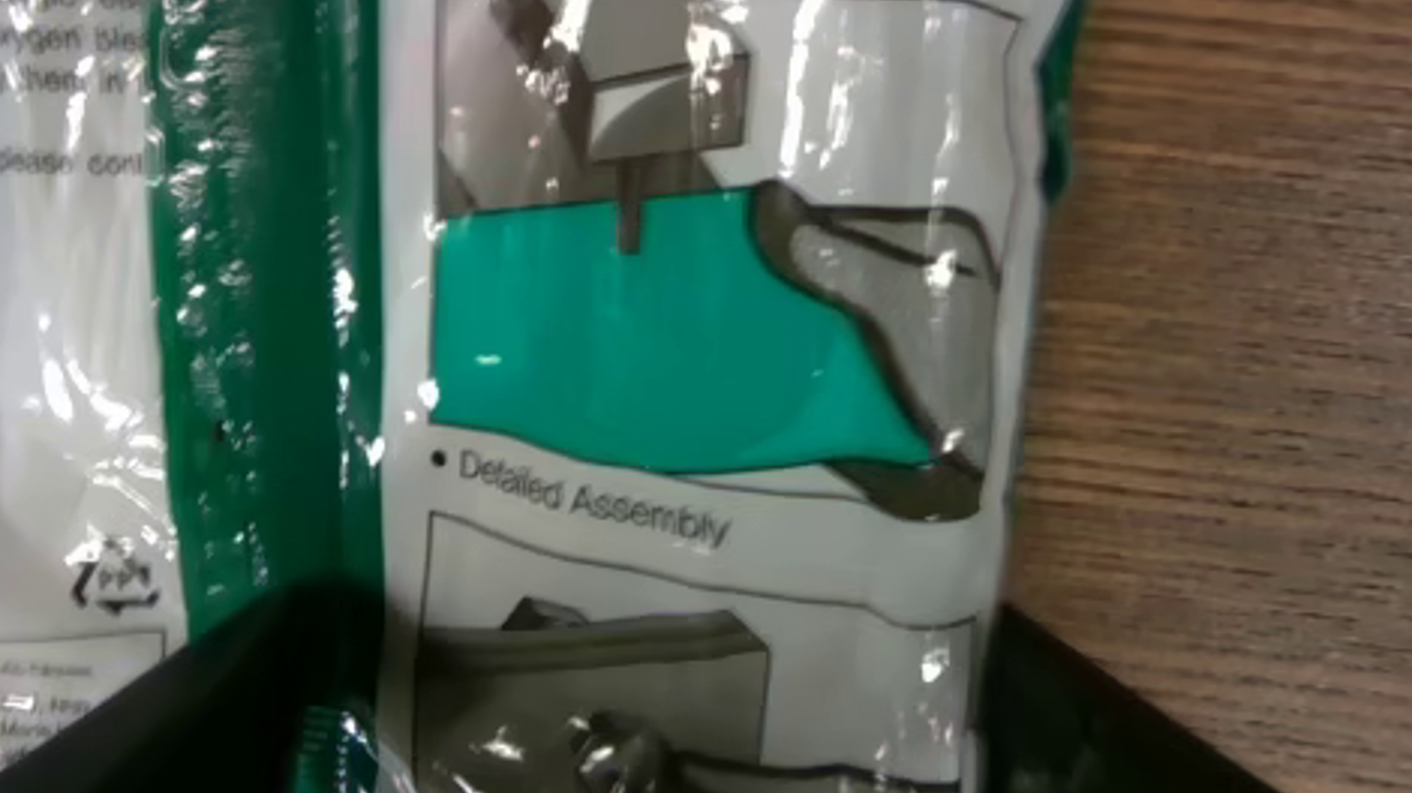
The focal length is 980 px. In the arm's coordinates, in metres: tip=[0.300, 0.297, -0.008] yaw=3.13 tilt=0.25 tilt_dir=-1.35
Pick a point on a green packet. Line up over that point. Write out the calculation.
Green packet: pixel (617, 4)
Spot straight below the gripper: (628, 640)
Error right in the picture ≈ -0.001 m
Error up in the picture ≈ 0.059 m
Picture right, in the arm's axes = (cos(yaw), sin(yaw)) = (cos(3.13), sin(3.13)) = (-1.000, 0.012)
Picture up, in the arm's axes = (-sin(yaw), cos(yaw)) = (-0.012, -1.000)
Move = error right · picture right + error up · picture up = -0.001 · (-1.000, 0.012) + 0.059 · (-0.012, -1.000) = (0.000, -0.059) m
Goal = tip + move = (0.300, 0.297) + (0.000, -0.059) = (0.300, 0.238) m
Length of the move = √(0.000² + (-0.059)²) = 0.059 m
Lined up already (within 0.02 m)? 0.059 ≥ 0.02, so no
